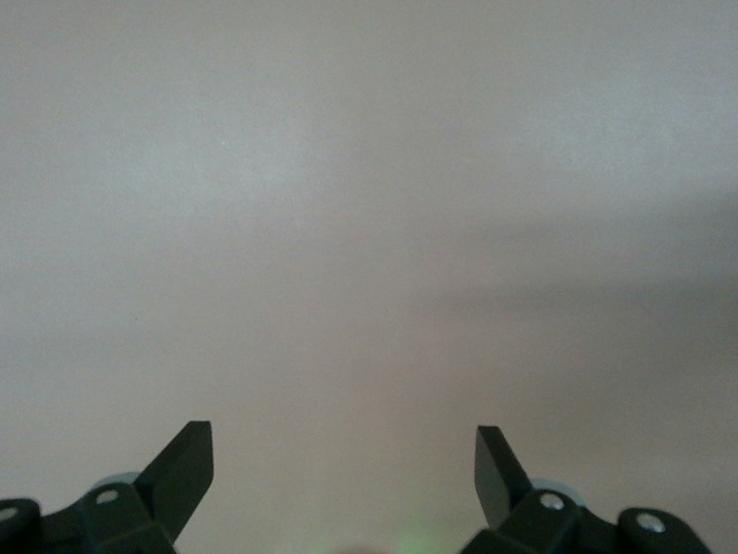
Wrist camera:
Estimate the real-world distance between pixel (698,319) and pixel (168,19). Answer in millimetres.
It's about 793 millimetres.

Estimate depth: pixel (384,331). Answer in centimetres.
Approximately 61.5 centimetres.

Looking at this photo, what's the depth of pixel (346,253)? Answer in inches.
Pixel (346,253) sits about 23.5 inches away.

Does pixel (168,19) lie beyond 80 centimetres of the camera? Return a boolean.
False

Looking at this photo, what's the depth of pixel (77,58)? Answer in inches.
Roughly 21.9 inches from the viewpoint.

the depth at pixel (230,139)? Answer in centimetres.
About 57.1 centimetres.

